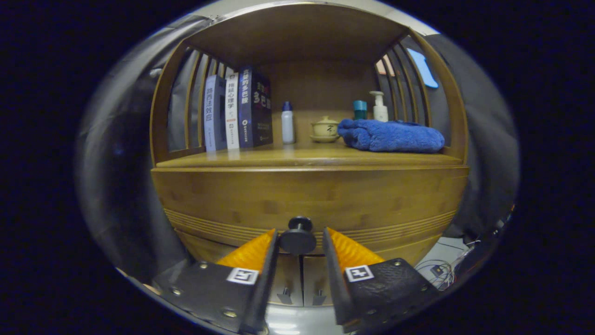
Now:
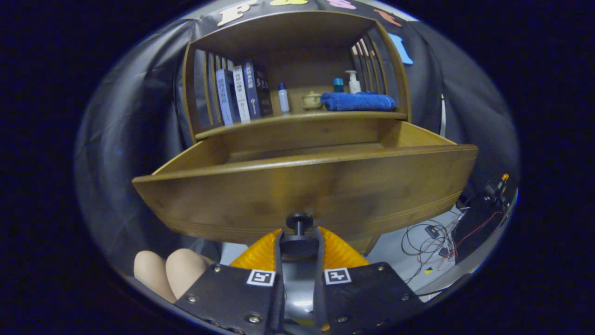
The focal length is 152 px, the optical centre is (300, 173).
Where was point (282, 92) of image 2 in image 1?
[287, 114]
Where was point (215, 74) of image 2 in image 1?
[205, 81]
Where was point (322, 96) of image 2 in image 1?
[341, 124]
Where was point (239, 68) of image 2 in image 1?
[235, 75]
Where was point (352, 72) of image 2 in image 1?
[378, 94]
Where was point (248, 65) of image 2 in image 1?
[246, 73]
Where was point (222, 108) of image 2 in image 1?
[206, 128]
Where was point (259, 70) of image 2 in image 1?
[260, 82]
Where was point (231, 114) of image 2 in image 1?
[215, 137]
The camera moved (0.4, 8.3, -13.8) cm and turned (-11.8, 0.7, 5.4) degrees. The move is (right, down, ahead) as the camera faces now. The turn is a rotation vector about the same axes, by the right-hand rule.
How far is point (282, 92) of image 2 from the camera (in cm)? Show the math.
Match in image 1: (287, 114)
Lens distortion: too large to triangulate
Depth: about 47.2 cm
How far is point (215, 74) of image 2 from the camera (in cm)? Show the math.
Match in image 1: (205, 81)
Lens distortion: too large to triangulate
Depth: about 34.6 cm
